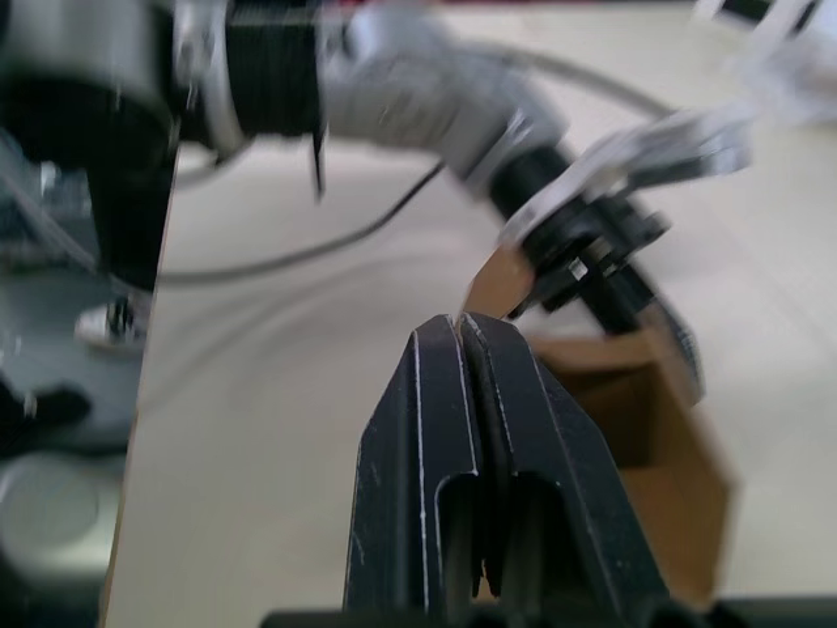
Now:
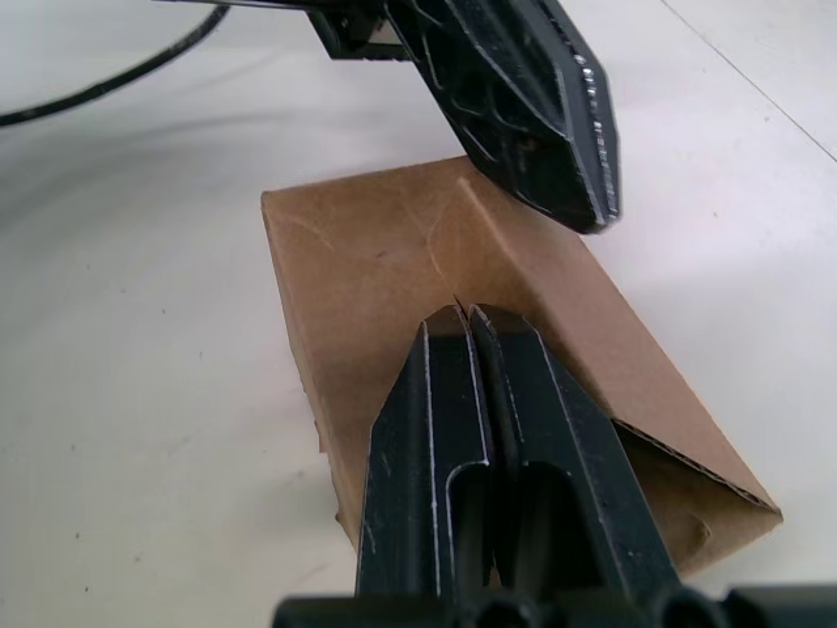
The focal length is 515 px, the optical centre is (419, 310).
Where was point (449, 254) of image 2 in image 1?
hidden
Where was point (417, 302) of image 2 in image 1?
hidden
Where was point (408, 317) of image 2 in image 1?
hidden
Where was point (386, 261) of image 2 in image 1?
hidden
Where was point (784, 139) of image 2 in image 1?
[775, 303]
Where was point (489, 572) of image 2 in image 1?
on the gripper
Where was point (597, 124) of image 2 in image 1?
moved
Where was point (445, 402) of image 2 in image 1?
on the gripper
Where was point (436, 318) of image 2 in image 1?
on the gripper
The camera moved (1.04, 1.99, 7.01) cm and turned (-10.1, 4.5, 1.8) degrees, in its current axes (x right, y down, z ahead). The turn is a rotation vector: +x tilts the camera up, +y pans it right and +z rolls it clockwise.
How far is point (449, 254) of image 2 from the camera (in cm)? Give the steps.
In image 1: hidden, so can't triangulate
Estimated depth ≈ 11.3 cm
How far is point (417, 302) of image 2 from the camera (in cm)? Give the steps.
In image 1: hidden, so can't triangulate
Estimated depth ≈ 10.9 cm
